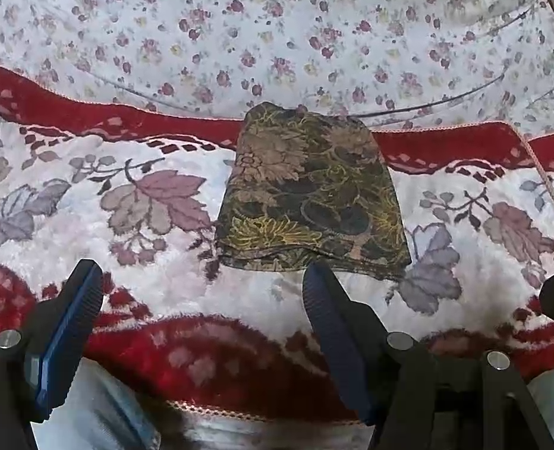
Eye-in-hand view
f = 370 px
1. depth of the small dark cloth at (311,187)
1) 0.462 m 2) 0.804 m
1
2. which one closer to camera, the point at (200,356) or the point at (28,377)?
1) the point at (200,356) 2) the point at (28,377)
2
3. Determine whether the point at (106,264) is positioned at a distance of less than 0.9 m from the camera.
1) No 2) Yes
2
